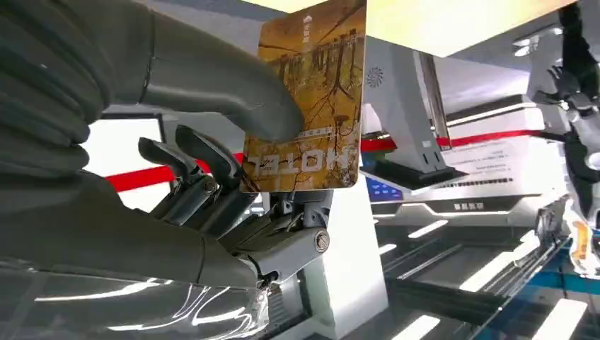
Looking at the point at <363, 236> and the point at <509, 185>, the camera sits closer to the point at <363, 236>.
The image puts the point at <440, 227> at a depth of 5.51 meters.
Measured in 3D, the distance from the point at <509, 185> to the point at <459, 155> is 0.87 meters.
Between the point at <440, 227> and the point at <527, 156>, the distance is 1.79 meters.
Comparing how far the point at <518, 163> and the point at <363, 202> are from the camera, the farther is the point at <518, 163>.
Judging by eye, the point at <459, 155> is 5.17 meters from the camera.
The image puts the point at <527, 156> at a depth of 4.67 meters.
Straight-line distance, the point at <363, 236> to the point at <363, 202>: 0.41 meters.
